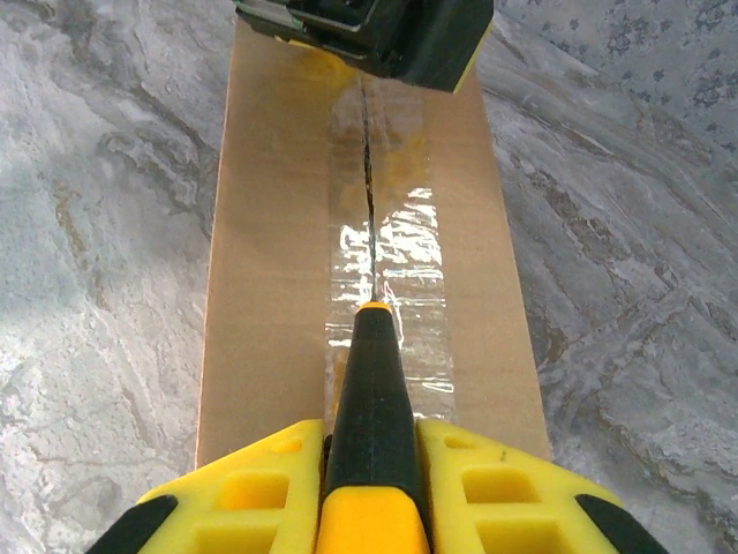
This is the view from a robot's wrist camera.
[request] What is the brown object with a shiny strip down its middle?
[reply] It is a cardboard box sealed with clear tape.
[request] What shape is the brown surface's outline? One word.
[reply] Rectangular
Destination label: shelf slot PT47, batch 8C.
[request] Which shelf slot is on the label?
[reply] The label gives shelf slot PT47.
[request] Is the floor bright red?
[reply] No, it's grey.
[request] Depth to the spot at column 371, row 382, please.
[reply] Roughly 0.093 metres from the viewpoint.
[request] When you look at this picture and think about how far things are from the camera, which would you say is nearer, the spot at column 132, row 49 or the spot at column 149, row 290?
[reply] The spot at column 149, row 290 is nearer.
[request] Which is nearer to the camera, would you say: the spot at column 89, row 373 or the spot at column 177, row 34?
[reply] Closer: the spot at column 89, row 373
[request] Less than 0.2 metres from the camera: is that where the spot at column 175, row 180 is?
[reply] No
